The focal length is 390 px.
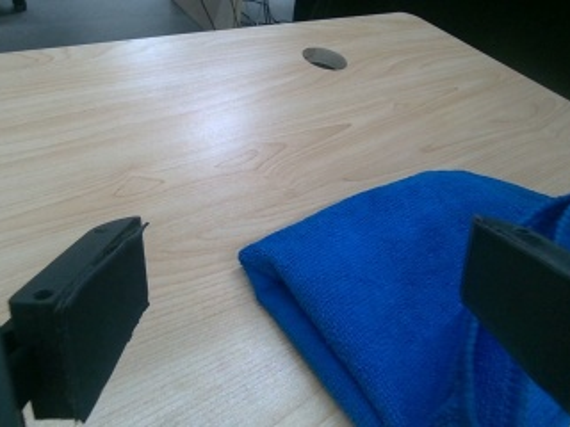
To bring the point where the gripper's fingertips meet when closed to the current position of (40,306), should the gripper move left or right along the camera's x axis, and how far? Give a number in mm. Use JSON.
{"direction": "left", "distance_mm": 42}

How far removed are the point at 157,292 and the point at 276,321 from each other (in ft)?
0.20

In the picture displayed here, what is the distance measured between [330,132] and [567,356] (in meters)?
0.27

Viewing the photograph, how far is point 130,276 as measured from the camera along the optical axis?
85 mm

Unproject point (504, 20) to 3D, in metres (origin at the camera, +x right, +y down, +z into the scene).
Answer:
(0.547, -0.483, 0.990)

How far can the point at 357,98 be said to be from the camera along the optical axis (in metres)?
0.37

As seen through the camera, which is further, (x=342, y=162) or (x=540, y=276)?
(x=342, y=162)

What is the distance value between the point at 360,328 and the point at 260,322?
0.05m

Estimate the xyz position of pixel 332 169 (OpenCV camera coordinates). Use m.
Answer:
(0.034, -0.032, 0.286)

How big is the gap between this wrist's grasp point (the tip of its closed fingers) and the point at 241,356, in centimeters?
9.1

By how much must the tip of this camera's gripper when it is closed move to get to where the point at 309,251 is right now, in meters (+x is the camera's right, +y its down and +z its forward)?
(0.009, 0.014, 0.090)

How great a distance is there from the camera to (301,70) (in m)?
0.38

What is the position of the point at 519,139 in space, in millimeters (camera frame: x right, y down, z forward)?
(225, -71, 383)

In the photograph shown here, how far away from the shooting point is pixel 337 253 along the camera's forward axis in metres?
0.21

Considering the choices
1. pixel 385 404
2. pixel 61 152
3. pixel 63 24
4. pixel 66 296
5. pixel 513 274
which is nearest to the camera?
pixel 66 296

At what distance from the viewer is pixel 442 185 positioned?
261mm

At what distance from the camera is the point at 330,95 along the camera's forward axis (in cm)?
36.1

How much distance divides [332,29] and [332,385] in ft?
1.40

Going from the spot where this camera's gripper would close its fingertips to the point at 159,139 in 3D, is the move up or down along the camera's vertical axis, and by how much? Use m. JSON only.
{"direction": "up", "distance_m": 0.058}

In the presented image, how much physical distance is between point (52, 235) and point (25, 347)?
0.16 metres

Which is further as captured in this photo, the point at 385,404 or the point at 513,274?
the point at 385,404

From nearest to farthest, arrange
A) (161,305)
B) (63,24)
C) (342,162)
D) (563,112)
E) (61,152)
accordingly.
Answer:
1. (161,305)
2. (61,152)
3. (342,162)
4. (563,112)
5. (63,24)

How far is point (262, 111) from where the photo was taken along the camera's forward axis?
0.32 meters

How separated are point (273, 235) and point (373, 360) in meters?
0.08

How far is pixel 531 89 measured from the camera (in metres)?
0.48

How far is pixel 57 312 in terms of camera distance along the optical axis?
0.195 feet

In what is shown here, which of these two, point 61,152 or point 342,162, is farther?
point 342,162
